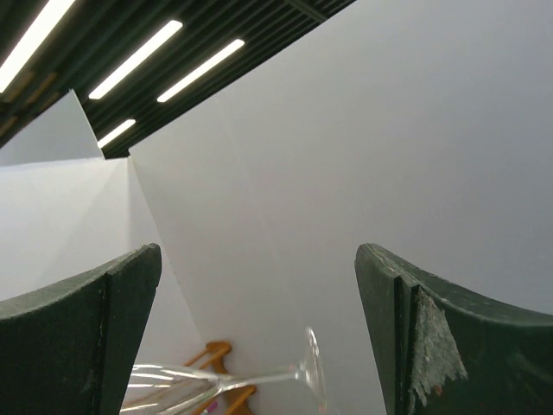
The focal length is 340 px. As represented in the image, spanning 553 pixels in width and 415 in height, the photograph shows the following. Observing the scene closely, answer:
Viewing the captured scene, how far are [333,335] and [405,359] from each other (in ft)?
2.683

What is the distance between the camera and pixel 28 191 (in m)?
0.837

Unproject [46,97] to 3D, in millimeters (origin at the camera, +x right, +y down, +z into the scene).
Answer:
(-1913, -940, 2784)

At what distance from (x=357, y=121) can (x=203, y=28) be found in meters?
2.410

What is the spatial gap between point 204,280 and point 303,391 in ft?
1.400

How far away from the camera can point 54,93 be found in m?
2.753

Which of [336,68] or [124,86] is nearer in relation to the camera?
[336,68]

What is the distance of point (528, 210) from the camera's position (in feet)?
1.999

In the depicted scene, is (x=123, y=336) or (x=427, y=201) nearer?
(x=123, y=336)

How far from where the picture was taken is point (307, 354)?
91.1 centimetres

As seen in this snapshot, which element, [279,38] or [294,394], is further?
[279,38]

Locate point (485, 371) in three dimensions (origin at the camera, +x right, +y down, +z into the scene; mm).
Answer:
(40, 31, 64)

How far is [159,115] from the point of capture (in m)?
3.794

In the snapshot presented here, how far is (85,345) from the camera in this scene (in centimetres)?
8.6

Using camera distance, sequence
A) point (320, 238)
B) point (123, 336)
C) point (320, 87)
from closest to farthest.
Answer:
point (123, 336) < point (320, 87) < point (320, 238)

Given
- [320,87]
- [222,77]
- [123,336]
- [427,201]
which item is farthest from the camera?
[222,77]

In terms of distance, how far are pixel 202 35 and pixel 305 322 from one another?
2.619 meters

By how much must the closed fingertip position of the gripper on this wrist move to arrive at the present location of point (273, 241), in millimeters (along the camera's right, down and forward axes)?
(-2, 64, 747)

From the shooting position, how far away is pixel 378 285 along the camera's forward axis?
0.399 feet

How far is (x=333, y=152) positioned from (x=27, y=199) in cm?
75.5

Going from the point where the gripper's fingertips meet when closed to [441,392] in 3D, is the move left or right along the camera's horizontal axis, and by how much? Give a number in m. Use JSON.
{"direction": "right", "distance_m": 0.047}

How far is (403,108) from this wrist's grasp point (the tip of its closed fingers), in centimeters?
63.5

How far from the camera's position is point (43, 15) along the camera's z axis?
189.8 centimetres

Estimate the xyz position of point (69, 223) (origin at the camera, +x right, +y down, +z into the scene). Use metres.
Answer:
(-0.547, 0.033, 0.888)

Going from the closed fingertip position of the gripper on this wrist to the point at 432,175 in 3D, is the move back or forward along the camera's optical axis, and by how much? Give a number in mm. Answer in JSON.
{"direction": "forward", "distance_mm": 530}

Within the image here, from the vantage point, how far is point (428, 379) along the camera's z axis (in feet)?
0.280

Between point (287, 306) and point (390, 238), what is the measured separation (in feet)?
1.123
